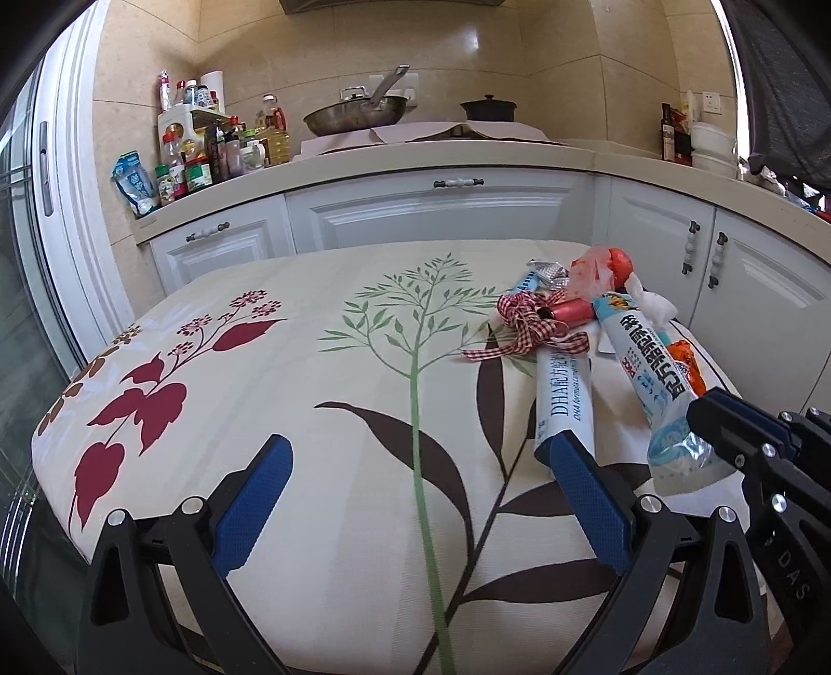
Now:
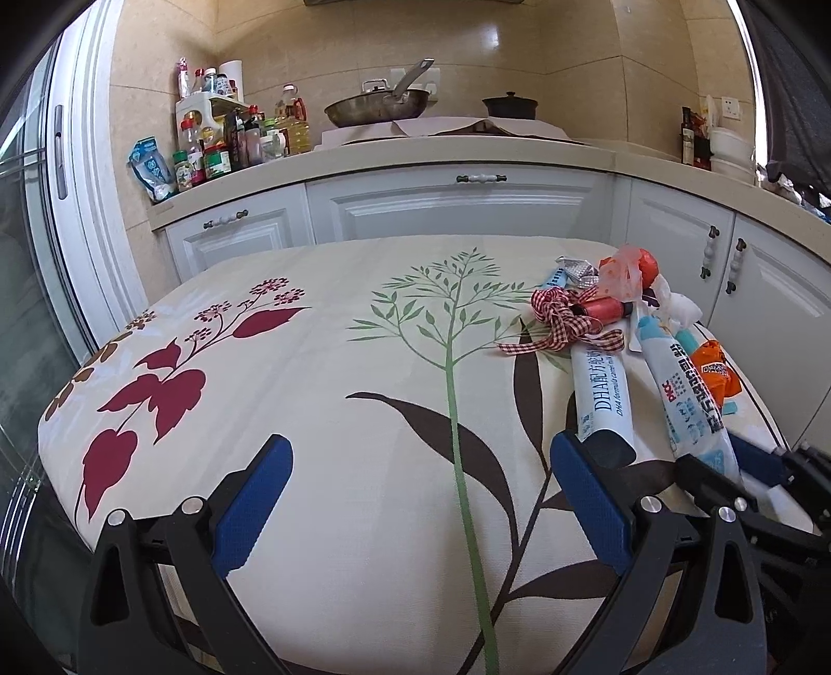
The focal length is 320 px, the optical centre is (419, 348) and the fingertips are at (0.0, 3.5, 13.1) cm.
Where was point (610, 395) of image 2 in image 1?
[569, 399]
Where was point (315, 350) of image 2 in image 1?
[288, 361]
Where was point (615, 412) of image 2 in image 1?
[572, 417]
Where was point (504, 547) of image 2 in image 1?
[459, 550]
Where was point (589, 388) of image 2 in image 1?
[549, 393]
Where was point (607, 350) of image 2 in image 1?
[571, 353]
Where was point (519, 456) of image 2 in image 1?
[478, 462]
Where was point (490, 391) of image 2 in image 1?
[453, 397]
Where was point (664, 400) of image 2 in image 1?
[628, 402]
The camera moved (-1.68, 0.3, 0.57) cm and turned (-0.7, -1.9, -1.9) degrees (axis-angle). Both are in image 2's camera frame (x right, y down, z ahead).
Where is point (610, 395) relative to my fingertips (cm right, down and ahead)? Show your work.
In image 1: (569, 399)
Lens distortion: too large to triangulate
Depth by eye ≈ 14.0 cm
Right of the camera ≈ 9.7 cm
Down from the camera ≈ 2.4 cm
From the fingertips = (right, down, depth) - fingertips = (9.7, 2.4, 14.0) - (0.0, 3.5, 13.1) = (9.7, -1.1, 0.9) cm
Between the fingers? no
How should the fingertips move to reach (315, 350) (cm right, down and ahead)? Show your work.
In image 1: (288, 361)
Lens distortion: too large to triangulate
Depth by eye ≈ 24.5 cm
Right of the camera ≈ -8.3 cm
Down from the camera ≈ 0.1 cm
From the fingertips = (right, down, depth) - fingertips = (-8.3, 0.1, 24.5) - (0.0, 3.5, 13.1) = (-8.3, -3.4, 11.4) cm
Between the fingers? no
